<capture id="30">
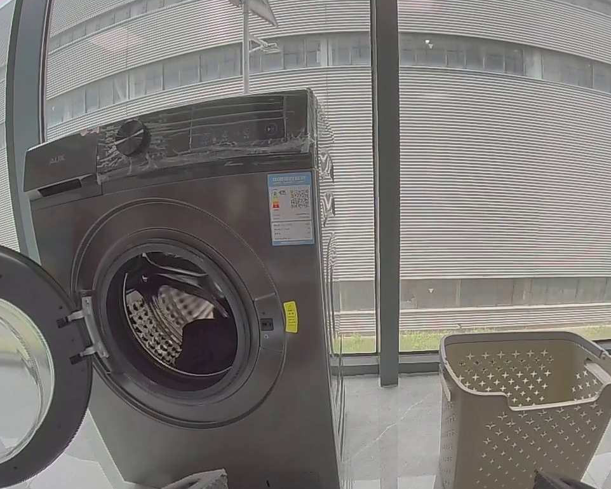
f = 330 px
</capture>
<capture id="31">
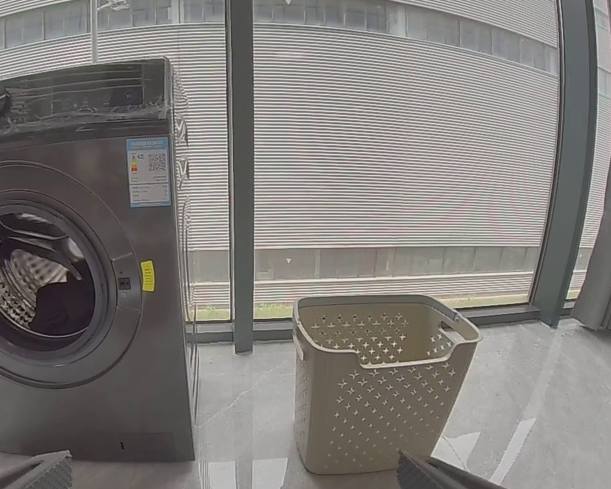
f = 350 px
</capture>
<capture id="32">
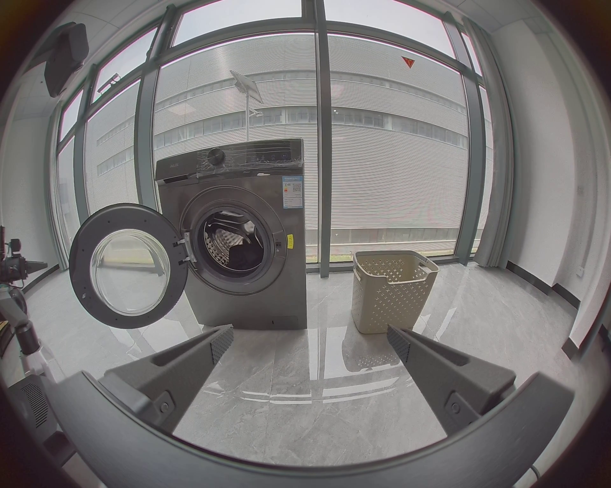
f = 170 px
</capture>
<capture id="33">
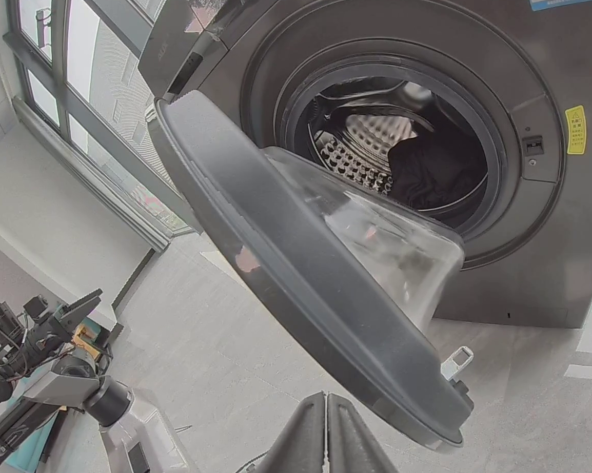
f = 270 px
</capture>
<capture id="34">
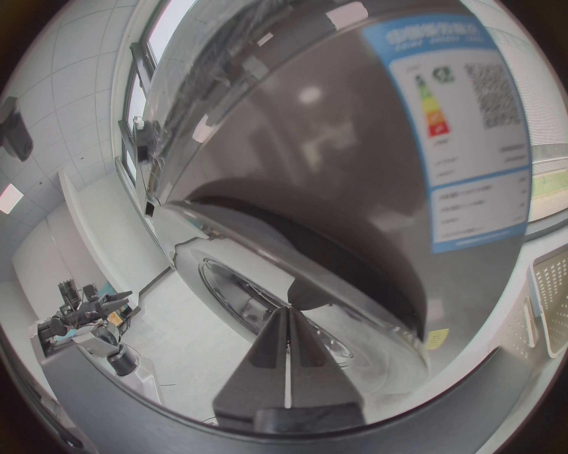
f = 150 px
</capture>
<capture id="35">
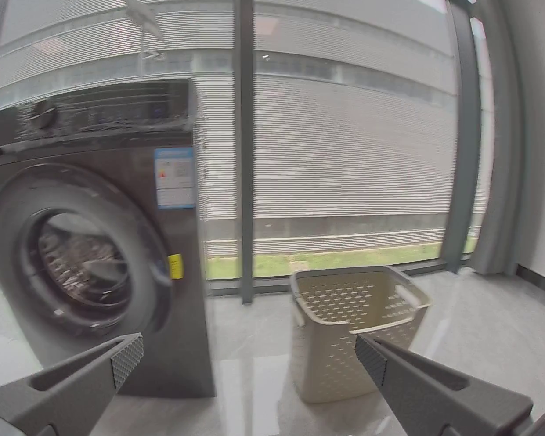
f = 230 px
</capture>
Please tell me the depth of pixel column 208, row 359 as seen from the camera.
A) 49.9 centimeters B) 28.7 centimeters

A)

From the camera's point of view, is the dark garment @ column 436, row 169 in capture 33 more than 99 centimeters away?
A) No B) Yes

A)

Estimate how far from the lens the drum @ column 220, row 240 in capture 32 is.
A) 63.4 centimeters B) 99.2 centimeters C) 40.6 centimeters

A)

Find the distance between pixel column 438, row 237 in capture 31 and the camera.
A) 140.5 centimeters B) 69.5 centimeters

A)

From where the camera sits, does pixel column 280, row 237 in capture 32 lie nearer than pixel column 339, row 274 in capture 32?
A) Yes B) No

A)

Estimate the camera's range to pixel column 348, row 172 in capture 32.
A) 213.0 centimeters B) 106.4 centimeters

B)

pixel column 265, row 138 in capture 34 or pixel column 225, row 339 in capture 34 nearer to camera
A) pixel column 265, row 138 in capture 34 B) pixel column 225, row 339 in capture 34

A)

